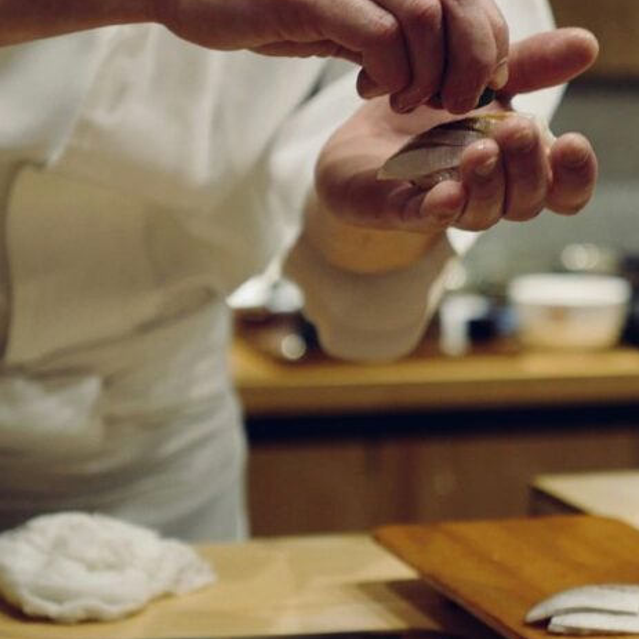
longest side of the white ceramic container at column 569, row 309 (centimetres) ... 12.2
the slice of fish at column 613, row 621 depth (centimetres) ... 108.0
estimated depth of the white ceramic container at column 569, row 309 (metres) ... 2.401
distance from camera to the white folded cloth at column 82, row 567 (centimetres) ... 118.0
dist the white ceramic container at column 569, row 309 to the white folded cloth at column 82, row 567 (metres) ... 1.267
